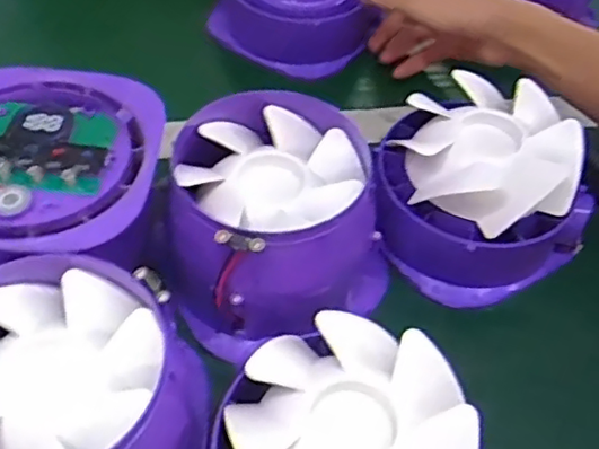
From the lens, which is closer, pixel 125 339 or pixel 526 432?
pixel 125 339

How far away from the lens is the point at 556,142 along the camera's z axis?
17.74 inches

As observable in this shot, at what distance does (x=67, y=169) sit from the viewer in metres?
0.387

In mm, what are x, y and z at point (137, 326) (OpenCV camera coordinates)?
(-78, 49, 346)

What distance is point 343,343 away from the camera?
354 millimetres

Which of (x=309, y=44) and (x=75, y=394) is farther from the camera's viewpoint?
(x=309, y=44)

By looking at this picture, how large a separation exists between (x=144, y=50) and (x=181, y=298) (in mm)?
693

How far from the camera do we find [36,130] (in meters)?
0.410

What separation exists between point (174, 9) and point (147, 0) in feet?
0.124

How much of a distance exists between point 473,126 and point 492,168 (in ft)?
0.122

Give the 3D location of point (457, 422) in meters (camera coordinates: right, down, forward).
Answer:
(0.070, 0.088, 0.328)

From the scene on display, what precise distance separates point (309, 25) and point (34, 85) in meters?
0.236

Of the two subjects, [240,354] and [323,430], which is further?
[240,354]

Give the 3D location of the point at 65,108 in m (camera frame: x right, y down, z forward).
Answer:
(-0.138, -0.068, 0.424)

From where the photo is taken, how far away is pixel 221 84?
1090 mm

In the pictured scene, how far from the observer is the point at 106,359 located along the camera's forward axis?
0.341 meters

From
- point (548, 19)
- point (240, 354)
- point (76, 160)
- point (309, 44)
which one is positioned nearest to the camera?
point (76, 160)

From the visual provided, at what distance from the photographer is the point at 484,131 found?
0.464 meters

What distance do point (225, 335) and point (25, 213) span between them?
0.138 metres

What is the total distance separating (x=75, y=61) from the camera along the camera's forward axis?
3.434 feet

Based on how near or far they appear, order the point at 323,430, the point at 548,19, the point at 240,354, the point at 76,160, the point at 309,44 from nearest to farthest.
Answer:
the point at 323,430 < the point at 76,160 < the point at 240,354 < the point at 548,19 < the point at 309,44

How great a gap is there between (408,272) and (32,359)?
0.242 m

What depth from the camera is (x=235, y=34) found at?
24.24 inches
